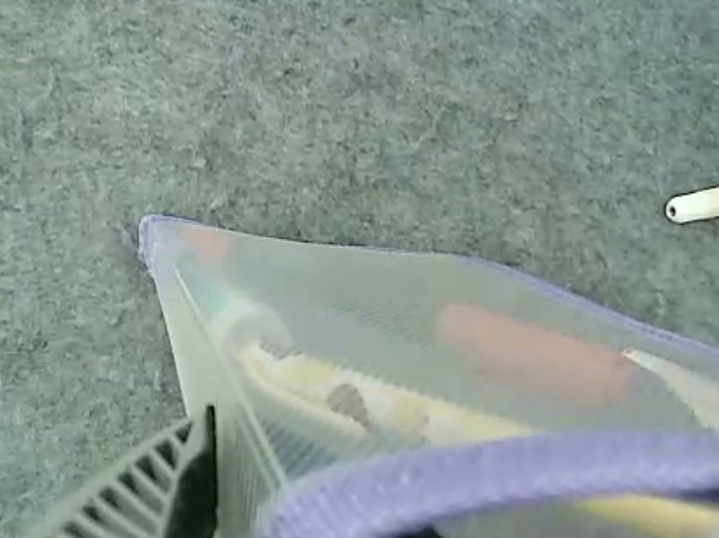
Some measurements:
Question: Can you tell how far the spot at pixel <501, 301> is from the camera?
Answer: 29.0 centimeters.

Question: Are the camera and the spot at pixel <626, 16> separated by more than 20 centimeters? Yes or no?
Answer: Yes.

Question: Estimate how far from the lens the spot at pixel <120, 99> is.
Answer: 29.3 centimeters.

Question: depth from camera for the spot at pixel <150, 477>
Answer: 11.7 centimeters.

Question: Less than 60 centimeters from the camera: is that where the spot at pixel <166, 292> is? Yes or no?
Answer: Yes.

